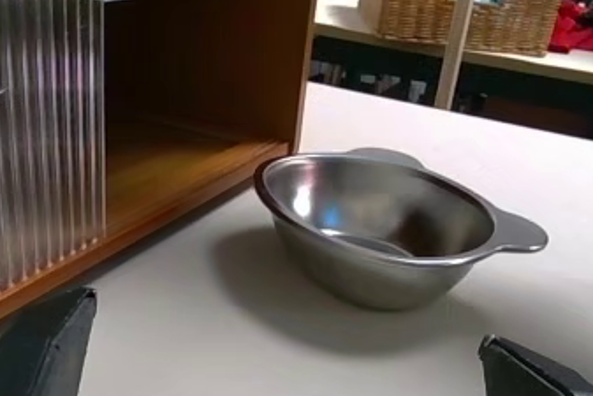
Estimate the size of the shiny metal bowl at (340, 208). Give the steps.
True size ≈ 12.4 cm
Edges: (260, 167), (465, 274)
Apparent size = √((465 - 260)² + (274 - 167)²) = 231 px
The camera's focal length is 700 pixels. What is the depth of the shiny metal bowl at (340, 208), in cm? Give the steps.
Distance = focal length × true size / apparent size = 700 × 12.4 / 231 = 37.6 cm
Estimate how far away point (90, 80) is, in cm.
29.9
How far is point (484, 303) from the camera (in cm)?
36.9
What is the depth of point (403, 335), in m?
0.336
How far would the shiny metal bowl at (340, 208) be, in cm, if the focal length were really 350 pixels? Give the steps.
Distance = focal length × true size / apparent size = 350 × 12.4 / 231 = 18.8 cm
